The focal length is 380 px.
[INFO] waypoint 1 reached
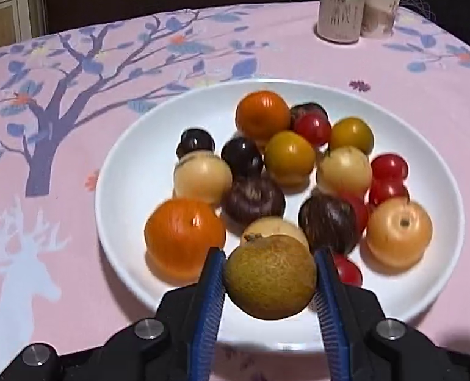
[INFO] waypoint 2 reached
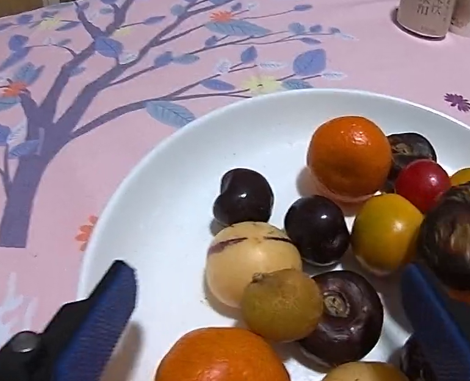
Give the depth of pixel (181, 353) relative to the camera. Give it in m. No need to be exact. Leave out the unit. 0.11
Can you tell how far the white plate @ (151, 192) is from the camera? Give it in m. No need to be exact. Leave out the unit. 0.18
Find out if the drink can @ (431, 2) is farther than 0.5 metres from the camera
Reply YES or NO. NO
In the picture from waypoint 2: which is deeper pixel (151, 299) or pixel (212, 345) pixel (151, 299)
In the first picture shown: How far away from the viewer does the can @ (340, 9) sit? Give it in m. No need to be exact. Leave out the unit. 0.46
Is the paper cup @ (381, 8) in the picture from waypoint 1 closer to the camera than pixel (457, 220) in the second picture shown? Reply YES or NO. NO
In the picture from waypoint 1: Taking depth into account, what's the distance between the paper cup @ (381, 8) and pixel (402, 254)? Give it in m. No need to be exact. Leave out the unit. 0.42
